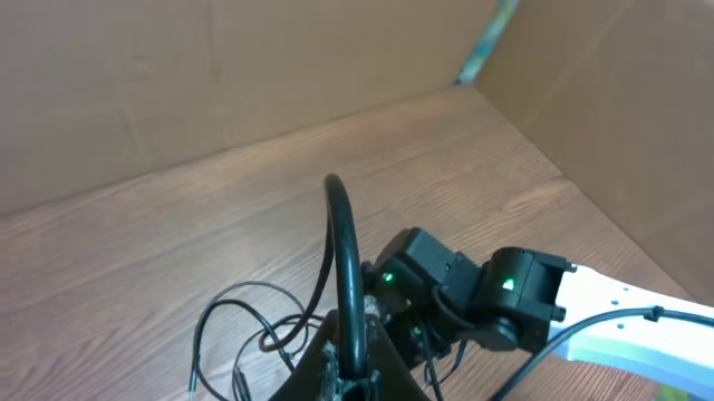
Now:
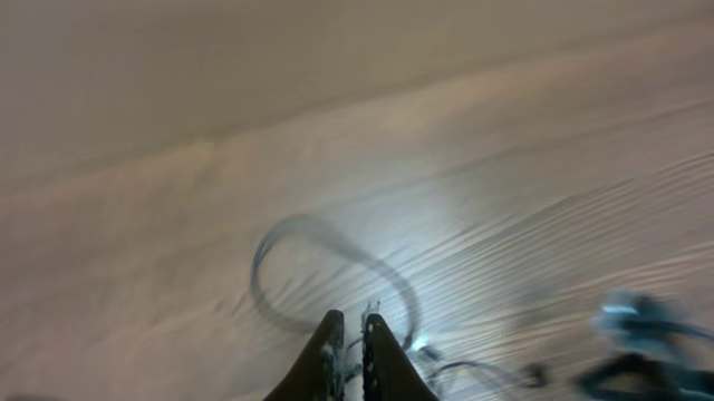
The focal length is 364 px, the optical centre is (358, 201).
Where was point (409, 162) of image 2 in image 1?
[209, 218]
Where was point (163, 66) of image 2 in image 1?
out of view
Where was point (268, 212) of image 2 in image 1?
[64, 281]
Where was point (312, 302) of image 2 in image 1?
[114, 357]
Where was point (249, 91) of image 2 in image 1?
[38, 172]
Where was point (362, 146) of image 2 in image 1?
[164, 210]
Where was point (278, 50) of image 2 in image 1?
[63, 133]
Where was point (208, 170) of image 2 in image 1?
out of view
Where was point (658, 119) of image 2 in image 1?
[398, 166]
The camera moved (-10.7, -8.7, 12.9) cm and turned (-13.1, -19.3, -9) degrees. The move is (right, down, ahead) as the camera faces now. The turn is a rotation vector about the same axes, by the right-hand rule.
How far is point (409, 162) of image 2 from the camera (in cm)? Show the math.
Match in image 1: (209, 218)
Lens distortion: small
With the camera's turn undone = (209, 218) rotated by (13.1, 19.3, 9) degrees = (343, 122)
Parallax in x = 343 - 409 = -66 px
Pixels from centre = 343 - 358 = -15 px
Depth = (focal length · move right - pixels from centre · move ahead) / parallax = (364 · (-10.7) - (-15) · 12.9) / (-66) = (-3894.8 - (-193.5)) / (-66) = -3701.3 / (-66) = 56.1 cm
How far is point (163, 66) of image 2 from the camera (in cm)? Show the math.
Match in image 1: out of view, so can't triangulate
Estimated depth ≈ 42.8 cm
